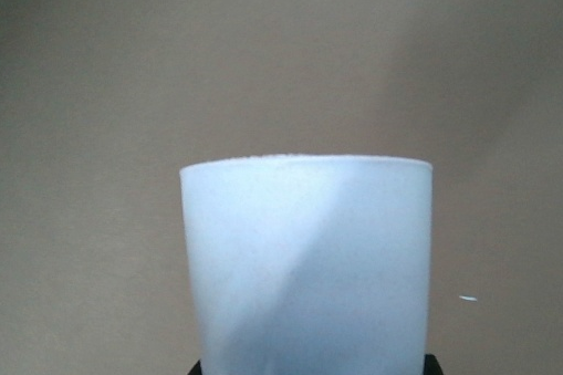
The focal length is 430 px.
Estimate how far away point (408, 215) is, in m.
0.115
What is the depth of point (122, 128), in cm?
35.0
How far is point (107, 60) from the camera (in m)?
0.335
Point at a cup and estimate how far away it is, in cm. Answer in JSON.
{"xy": [309, 247], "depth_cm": 10.7}
